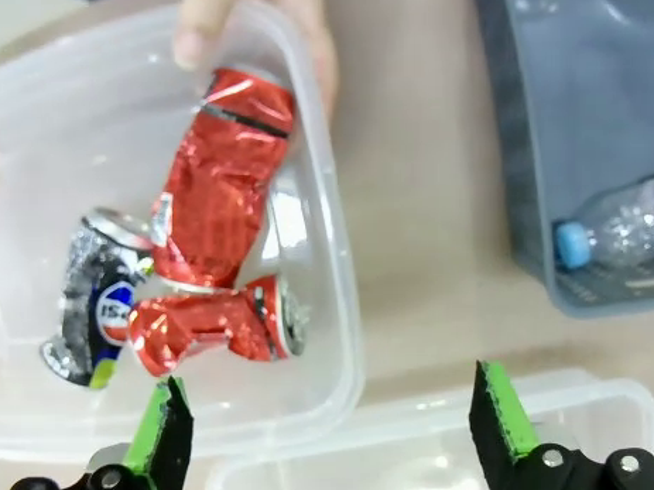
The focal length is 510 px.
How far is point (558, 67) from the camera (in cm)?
35.5
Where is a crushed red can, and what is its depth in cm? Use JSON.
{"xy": [209, 206], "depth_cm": 25.7}
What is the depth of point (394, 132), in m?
0.379
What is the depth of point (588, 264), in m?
0.344
